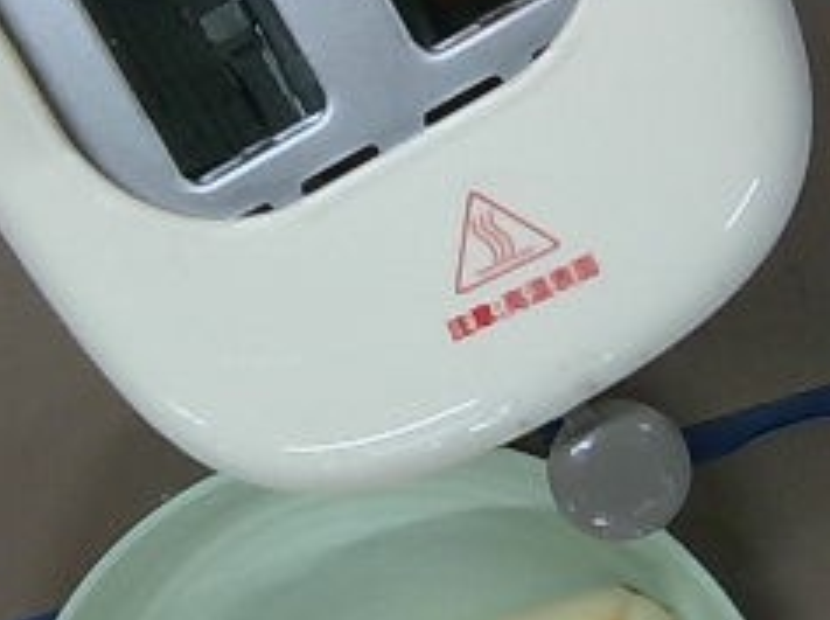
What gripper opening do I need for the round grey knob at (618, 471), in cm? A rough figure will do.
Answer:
2 cm.
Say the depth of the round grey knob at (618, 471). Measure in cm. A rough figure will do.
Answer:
27 cm.
